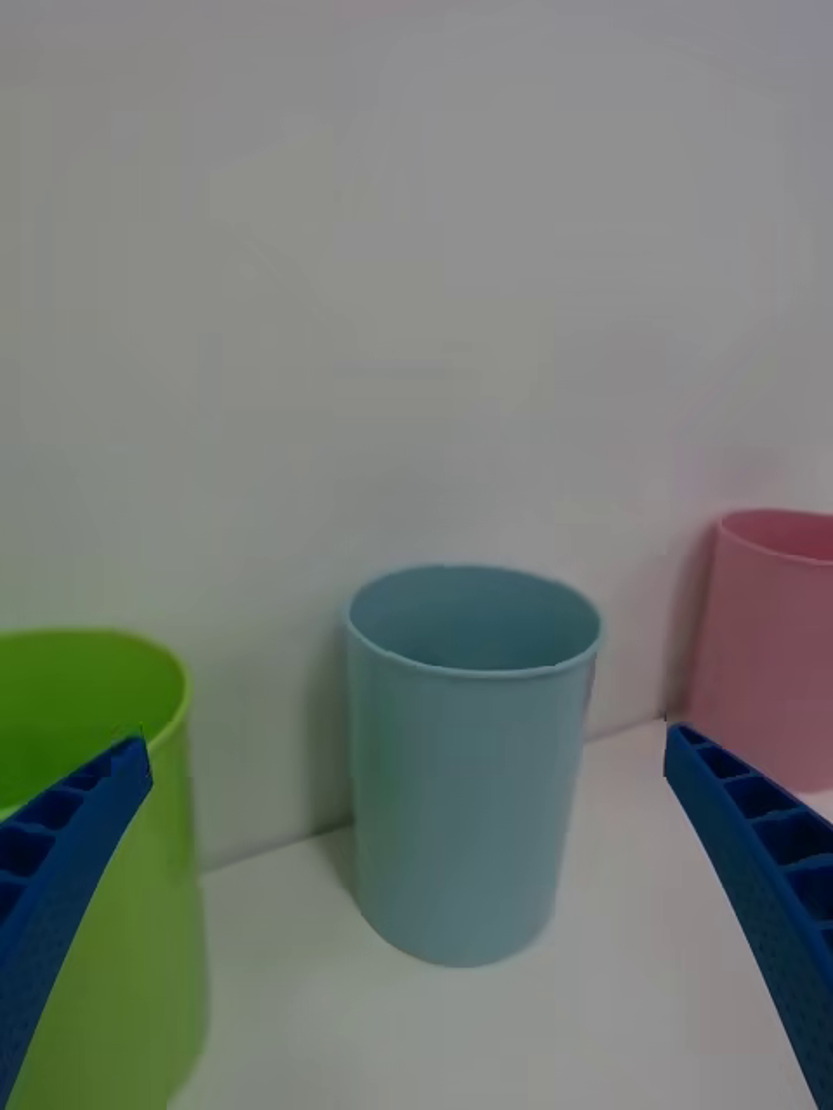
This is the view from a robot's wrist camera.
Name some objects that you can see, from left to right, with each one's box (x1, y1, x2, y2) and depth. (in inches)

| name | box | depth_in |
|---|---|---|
| green cup | [0, 630, 207, 1110] | 12.8 |
| light blue cup | [347, 565, 602, 966] | 14.4 |
| pink cup | [685, 510, 833, 791] | 23.7 |

